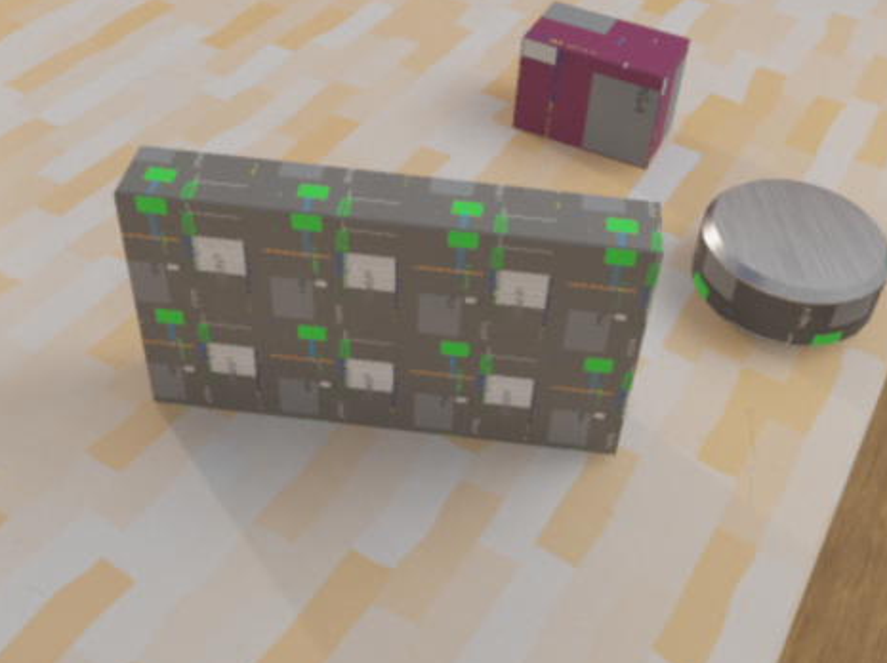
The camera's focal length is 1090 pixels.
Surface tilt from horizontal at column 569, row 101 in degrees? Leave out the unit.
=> 90
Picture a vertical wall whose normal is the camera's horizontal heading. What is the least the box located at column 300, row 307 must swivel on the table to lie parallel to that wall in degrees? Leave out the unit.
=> 7
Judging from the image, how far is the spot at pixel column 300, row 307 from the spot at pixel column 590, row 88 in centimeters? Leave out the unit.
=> 23.1
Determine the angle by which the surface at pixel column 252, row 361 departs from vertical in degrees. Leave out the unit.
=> 0
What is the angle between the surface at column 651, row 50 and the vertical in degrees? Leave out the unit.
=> 90
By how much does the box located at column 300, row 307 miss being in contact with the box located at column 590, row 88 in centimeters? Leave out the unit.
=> 16.5
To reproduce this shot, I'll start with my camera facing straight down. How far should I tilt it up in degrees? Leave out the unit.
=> 45
